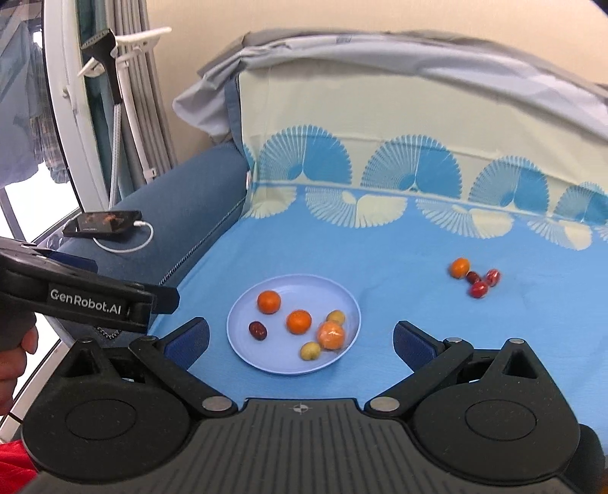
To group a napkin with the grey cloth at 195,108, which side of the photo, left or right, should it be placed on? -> left
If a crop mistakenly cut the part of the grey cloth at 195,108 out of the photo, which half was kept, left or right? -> right
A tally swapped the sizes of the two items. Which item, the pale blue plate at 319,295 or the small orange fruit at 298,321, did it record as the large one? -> the small orange fruit
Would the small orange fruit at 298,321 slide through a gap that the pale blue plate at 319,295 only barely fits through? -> yes
